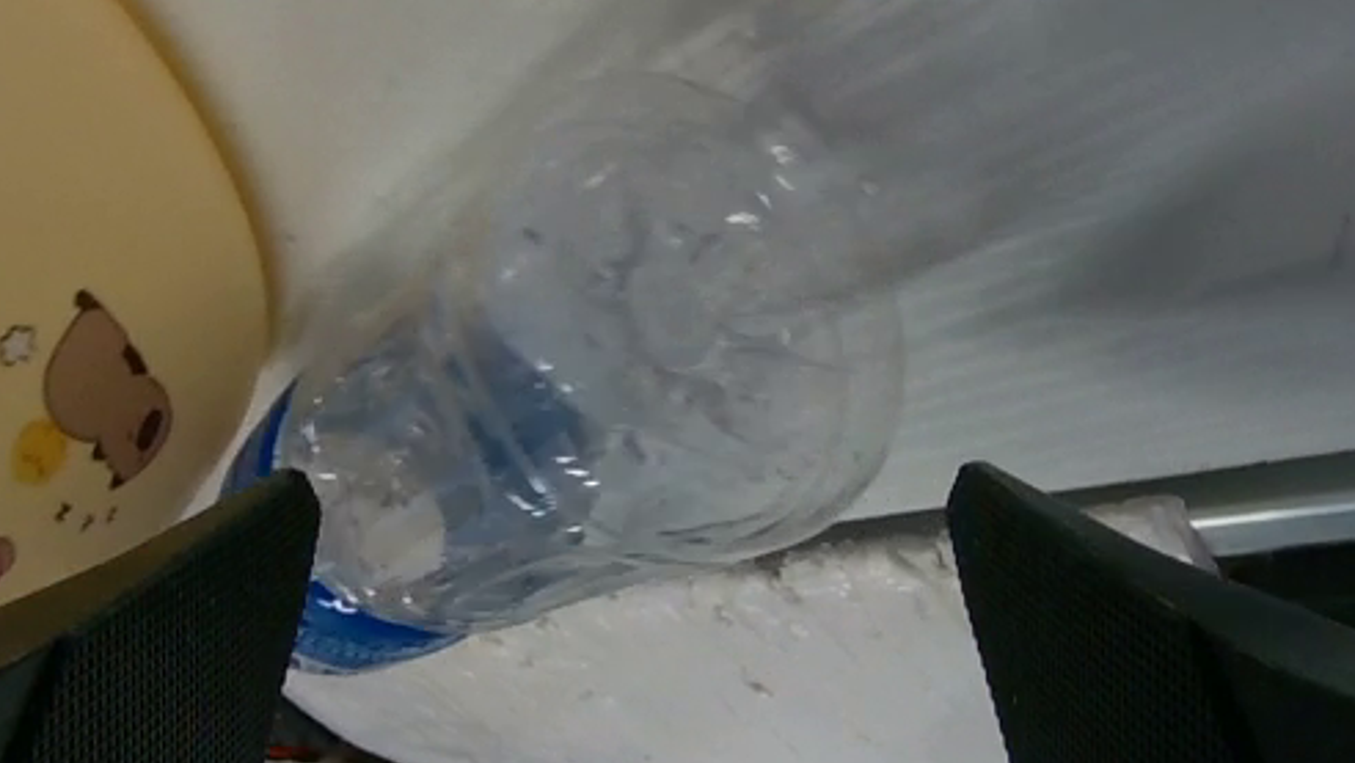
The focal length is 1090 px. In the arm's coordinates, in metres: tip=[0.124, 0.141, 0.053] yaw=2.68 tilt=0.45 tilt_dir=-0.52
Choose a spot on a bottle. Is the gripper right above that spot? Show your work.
Bottle: pixel (632, 384)
Spot straight below the gripper: (746, 277)
Error right in the image ~ -0.014 m
Error up in the image ~ -0.021 m
Image right, in the arm's axes = (cos(yaw), sin(yaw)) = (cos(2.68), sin(2.68)) = (-0.895, 0.445)
Image up, in the arm's axes = (-sin(yaw), cos(yaw)) = (-0.445, -0.895)
Move = error right * image right + error up * image up = -0.014 * (-0.895, 0.445) + (-0.021) * (-0.445, -0.895) = (0.022, 0.013) m
New position = tip + move = (0.124, 0.141) + (0.022, 0.013) = (0.146, 0.154) m
Length of the move = sqrt(0.022**2 + 0.013**2) = 0.026 m
Lined up (within 0.02 m)? 0.026 >= 0.02, so no
